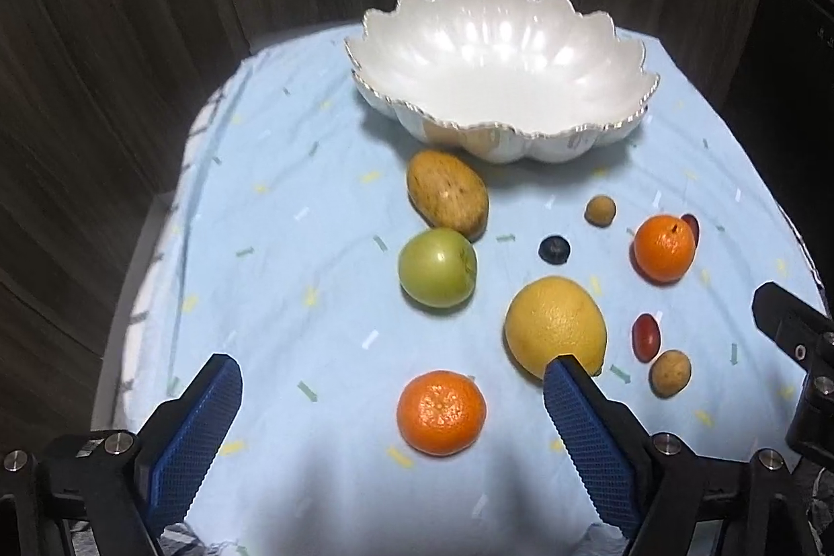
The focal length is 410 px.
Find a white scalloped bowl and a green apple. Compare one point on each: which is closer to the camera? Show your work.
White scalloped bowl: at (506, 75), depth ≈ 39.1 cm
Green apple: at (435, 266), depth ≈ 22.8 cm
Compare the depths: 22.8 < 39.1
Closer: green apple
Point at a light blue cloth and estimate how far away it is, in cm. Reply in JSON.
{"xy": [294, 218], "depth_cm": 30.8}
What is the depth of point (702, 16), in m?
0.54
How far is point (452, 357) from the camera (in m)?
0.23
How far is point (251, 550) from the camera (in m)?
0.17
